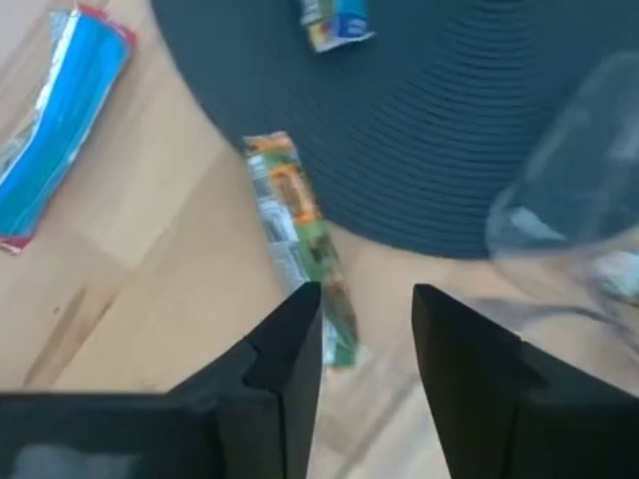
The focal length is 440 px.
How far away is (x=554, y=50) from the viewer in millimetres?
242

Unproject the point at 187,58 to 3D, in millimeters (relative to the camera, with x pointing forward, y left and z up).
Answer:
(233, 70, 96)

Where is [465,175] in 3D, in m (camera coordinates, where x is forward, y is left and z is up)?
(0.242, -0.081, 0.036)

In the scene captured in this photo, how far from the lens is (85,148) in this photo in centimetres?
23.4

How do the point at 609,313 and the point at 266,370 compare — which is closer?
the point at 266,370

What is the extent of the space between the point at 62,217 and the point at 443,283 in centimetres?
21.0

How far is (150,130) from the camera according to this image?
23.5 centimetres

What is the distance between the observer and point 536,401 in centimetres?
5.7

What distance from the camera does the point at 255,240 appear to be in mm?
240

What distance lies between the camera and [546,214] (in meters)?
0.24

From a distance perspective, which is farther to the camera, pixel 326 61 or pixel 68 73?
pixel 326 61

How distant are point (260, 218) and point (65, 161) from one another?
0.329ft

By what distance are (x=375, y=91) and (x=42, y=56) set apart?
0.18 meters

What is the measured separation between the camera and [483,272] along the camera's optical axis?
0.25m

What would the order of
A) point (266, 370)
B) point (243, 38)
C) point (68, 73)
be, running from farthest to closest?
point (243, 38) > point (68, 73) > point (266, 370)

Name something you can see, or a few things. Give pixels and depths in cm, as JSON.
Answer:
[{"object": "light blue bar", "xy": [41, 133], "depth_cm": 20.3}, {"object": "small orange-green bar", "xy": [297, 240], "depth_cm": 21.8}]

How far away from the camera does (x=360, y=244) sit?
24.2 cm

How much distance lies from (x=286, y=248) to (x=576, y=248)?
16.5 centimetres
